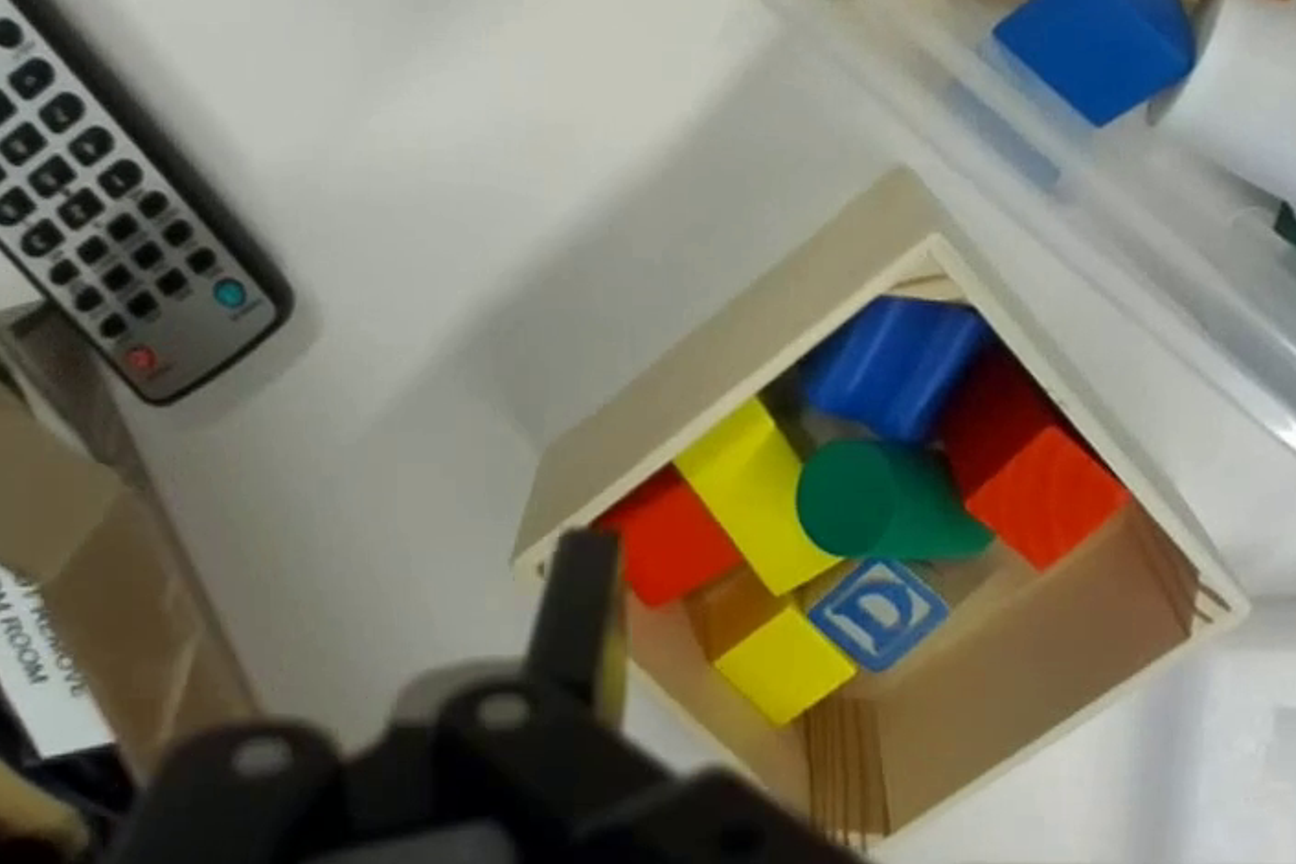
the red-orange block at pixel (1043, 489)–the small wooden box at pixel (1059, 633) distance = 8 cm
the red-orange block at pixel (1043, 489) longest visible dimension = 5 cm
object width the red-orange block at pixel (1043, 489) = 3 cm
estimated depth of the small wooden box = 36 cm
